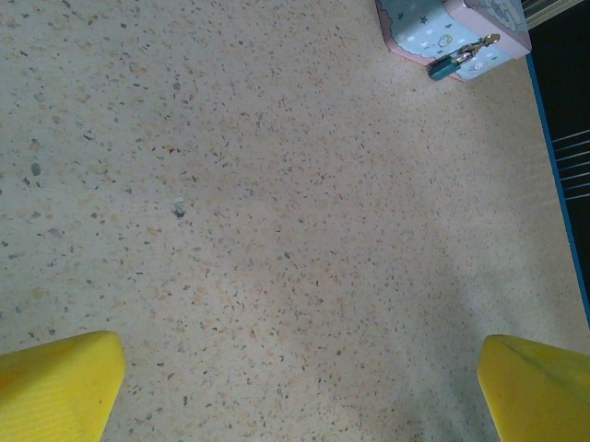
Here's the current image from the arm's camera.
- Where would you grab the padlock located at [451, 63], its left or right side, to pull it out toward the nearest side edge of the image?
- right
- To put the box located at [427, 23] dead centre, is aiming the camera a bit more to the right the correct fix?
- yes
- Relative to the box located at [427, 23], is steering to the left a move away from or toward it?
- away from
